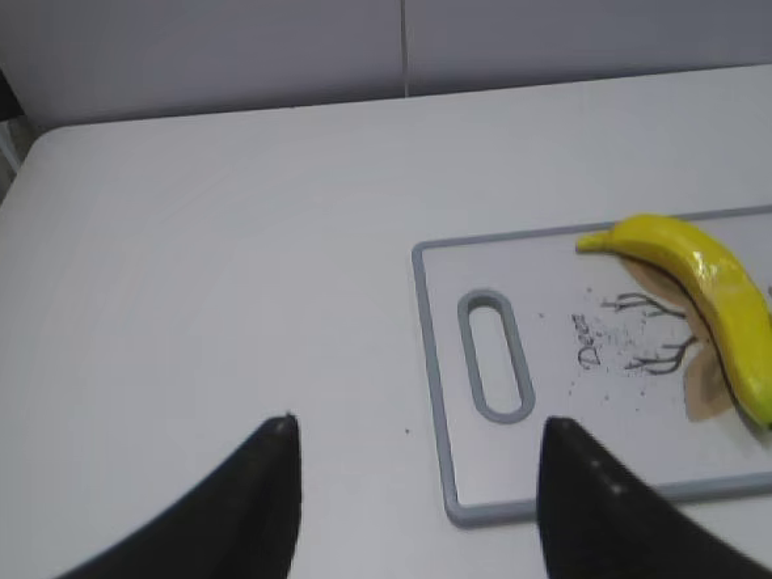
Which image direction, right or left, takes a centred tool away from the banana?
Answer:
left
If air were blown at the banana from the photo's middle outward, which way would the banana be pushed, left or right?
Answer:
right
Which way should the gripper drift, right or left, to bump into the cutting board at x=540, y=330?
Answer:
right
If this photo were rotated 180 degrees, which side would the cutting board at x=540, y=330 be on, right or left?
Answer:
left
